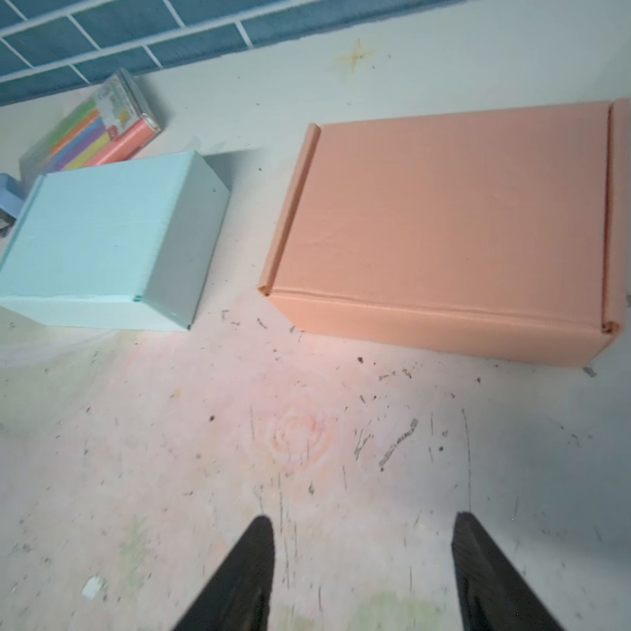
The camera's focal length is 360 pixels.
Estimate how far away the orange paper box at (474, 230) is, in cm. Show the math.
Actual size ≈ 15.6 cm
Edge pixels: (277, 227), (628, 233)
Size in the image = √((628 − 277)² + (233 − 227)²) = 351 px
Distance from the camera = focal length × actual size / size in the image = 360 × 15.6 / 351 = 16.0 cm
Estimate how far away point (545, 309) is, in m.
0.14
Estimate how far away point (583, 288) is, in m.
0.14
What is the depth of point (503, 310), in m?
0.14
